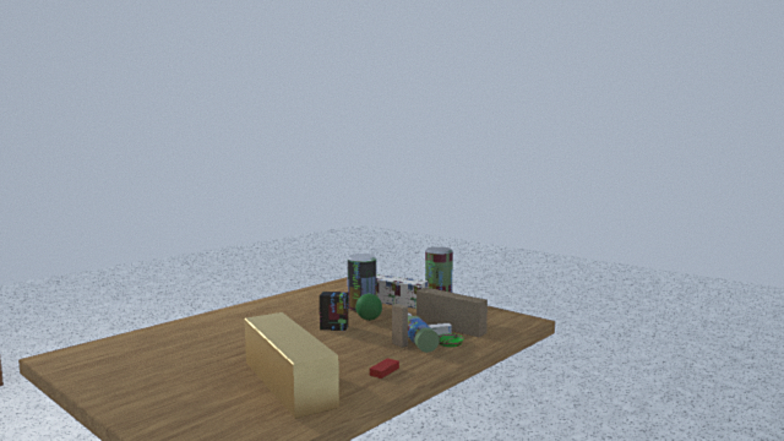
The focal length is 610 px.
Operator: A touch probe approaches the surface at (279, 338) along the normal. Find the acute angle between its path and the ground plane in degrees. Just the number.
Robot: 90
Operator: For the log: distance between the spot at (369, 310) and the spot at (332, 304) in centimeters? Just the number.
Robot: 8.6
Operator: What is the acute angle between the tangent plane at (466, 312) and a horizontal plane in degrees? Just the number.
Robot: 90
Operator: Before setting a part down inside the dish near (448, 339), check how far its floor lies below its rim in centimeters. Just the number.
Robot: 0.8
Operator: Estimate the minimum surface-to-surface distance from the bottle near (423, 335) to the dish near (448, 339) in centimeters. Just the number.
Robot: 1.1
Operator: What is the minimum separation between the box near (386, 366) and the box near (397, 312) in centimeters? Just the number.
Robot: 8.8
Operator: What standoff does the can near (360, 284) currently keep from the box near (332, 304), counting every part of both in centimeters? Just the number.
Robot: 9.1
